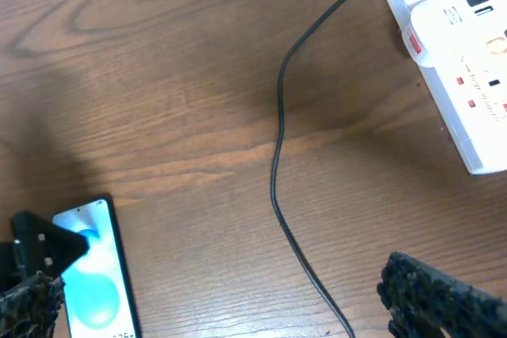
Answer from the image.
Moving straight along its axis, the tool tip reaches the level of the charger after 21.3 cm.
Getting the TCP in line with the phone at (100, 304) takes 10.9 cm left and 18.7 cm down.
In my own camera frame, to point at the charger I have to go up.
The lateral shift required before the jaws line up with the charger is 19.6 cm right.
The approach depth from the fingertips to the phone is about 17.6 cm.
